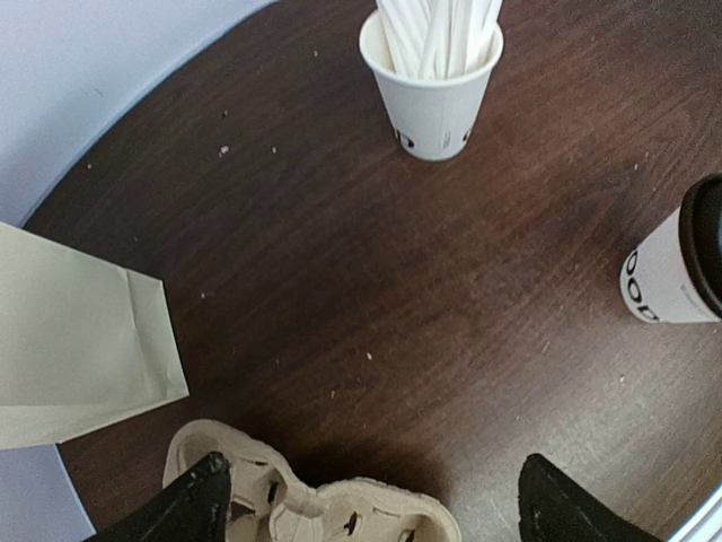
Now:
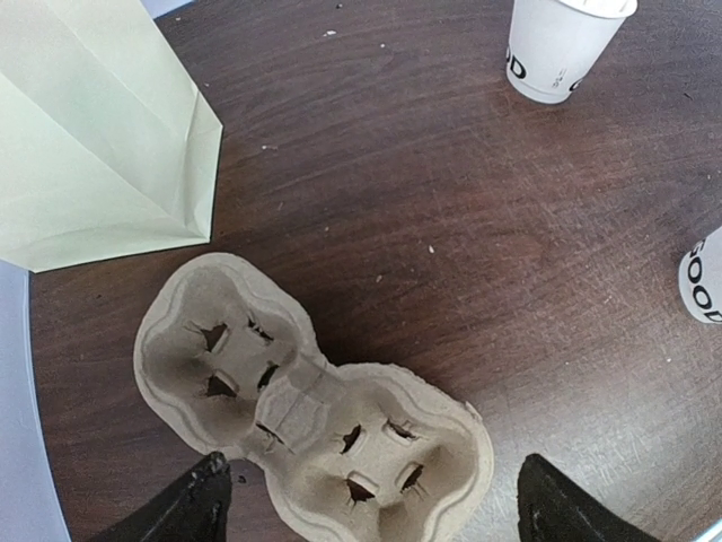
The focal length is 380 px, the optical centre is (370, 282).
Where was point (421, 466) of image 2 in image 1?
[413, 531]
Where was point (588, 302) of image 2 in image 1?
[526, 356]
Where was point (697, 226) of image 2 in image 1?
[631, 230]
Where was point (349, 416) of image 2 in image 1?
[342, 512]
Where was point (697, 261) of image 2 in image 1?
[633, 281]
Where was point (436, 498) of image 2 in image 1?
out of view
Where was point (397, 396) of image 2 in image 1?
[368, 500]
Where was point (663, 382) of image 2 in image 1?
[620, 400]
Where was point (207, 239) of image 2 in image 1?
[186, 394]
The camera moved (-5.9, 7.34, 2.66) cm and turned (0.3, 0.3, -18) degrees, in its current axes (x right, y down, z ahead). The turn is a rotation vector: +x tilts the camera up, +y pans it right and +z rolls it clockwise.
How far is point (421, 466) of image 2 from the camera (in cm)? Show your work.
Match in image 1: (413, 531)
Lens distortion: too large to triangulate
Depth ≈ 21.0 cm
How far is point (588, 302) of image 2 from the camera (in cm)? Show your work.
Match in image 1: (526, 356)
Lens distortion: too large to triangulate
Depth ≈ 23.0 cm
